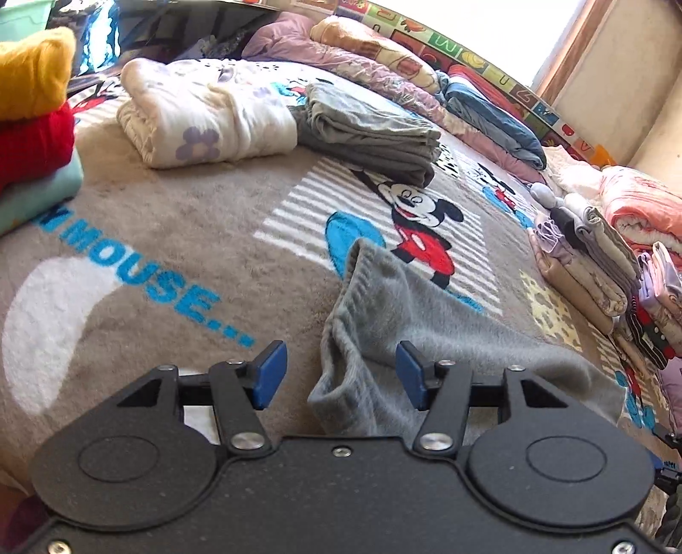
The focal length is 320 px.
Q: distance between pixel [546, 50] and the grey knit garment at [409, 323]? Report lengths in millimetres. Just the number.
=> 1993
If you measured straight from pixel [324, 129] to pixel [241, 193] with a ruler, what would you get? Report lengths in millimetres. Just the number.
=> 179
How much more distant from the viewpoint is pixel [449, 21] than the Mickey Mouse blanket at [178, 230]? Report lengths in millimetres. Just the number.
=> 987
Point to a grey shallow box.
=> not visible
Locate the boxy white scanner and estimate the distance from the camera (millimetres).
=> can't see any boxy white scanner
